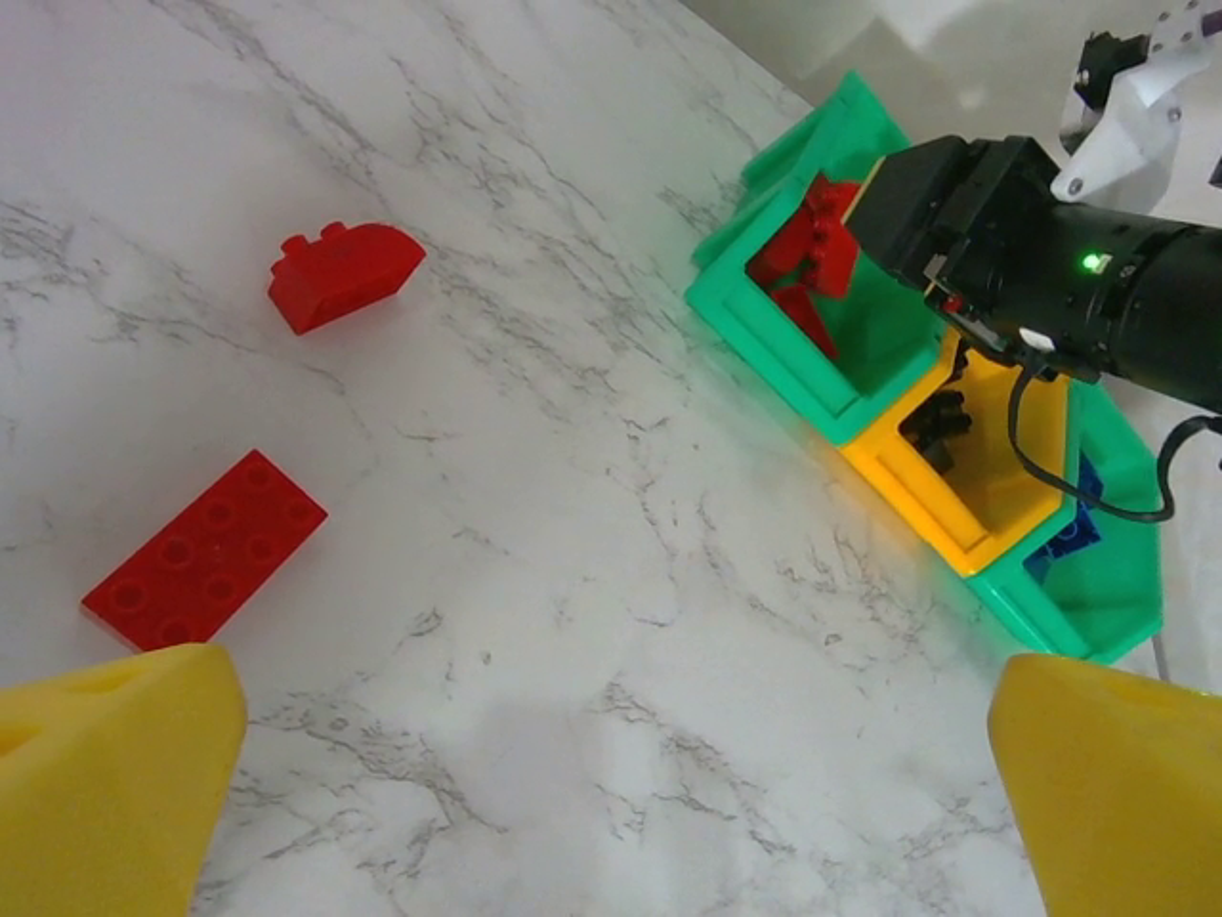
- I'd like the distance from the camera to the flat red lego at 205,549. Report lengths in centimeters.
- The z-distance from the camera to the flat red lego at 205,549 is 21.7 centimeters.
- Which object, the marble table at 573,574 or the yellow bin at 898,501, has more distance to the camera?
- Of the marble table at 573,574 and the yellow bin at 898,501, the more distant from the viewpoint is the yellow bin.
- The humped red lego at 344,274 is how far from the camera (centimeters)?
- The distance from the camera to the humped red lego at 344,274 is 25.7 centimeters.
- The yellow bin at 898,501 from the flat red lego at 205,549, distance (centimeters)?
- The direct distance between the yellow bin at 898,501 and the flat red lego at 205,549 works out to 34.2 centimeters.
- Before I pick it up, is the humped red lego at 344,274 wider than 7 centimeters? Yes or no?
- no
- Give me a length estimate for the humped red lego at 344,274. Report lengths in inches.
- At its longest, the humped red lego at 344,274 measures roughly 2.1 inches.
